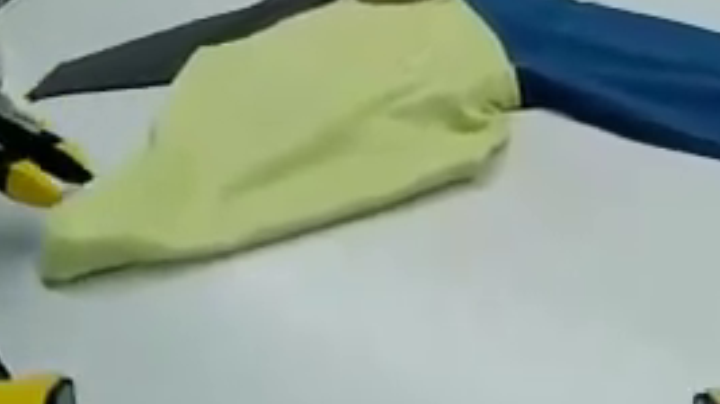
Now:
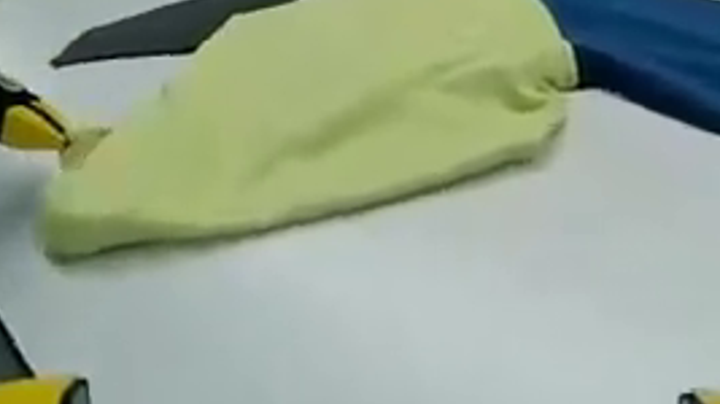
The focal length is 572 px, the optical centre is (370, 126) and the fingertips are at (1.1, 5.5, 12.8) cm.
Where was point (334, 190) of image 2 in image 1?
[295, 212]
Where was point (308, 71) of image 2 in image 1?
[271, 101]
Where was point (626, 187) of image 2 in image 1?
[564, 198]
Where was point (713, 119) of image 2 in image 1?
[650, 132]
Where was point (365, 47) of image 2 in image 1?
[323, 76]
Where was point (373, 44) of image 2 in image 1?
[332, 73]
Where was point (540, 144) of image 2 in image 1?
[482, 163]
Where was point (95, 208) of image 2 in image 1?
[85, 233]
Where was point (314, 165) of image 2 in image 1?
[278, 189]
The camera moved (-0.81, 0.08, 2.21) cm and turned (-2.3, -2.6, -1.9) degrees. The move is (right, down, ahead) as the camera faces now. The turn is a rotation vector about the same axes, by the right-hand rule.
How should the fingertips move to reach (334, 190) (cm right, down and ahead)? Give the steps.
In image 1: (295, 212)
Lens distortion: too large to triangulate
Estimated depth: about 27.4 cm
Right of the camera = (x - centre x) * depth / focal length = (334 - 370) * 27.4 / 572 = -1.7 cm
Down from the camera = (y - centre y) * depth / focal length = (190 - 126) * 27.4 / 572 = 3.1 cm
Offset = (right, down, depth) - fingertips = (-1.7, 3.1, 27.4) - (1.1, 5.5, 12.8) = (-2.8, -2.4, 14.6) cm
Would closing now pinch that exact spot? no
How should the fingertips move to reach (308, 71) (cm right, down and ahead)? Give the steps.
In image 1: (271, 101)
Lens distortion: small
Corrected for the turn = (271, 101) rotated by (2.3, 2.6, 1.9) degrees = (299, 75)
Disparity in x = 299 - 308 = -9 px, too small to triangulate
Estimated depth: about 35.7 cm
Right of the camera = (x - centre x) * depth / focal length = (308 - 370) * 35.7 / 572 = -3.9 cm
Down from the camera = (y - centre y) * depth / focal length = (71 - 126) * 35.7 / 572 = -3.4 cm
Offset = (right, down, depth) - fingertips = (-3.9, -3.4, 35.7) - (1.1, 5.5, 12.8) = (-5.0, -8.9, 22.9) cm
Would closing now pinch that exact spot? no
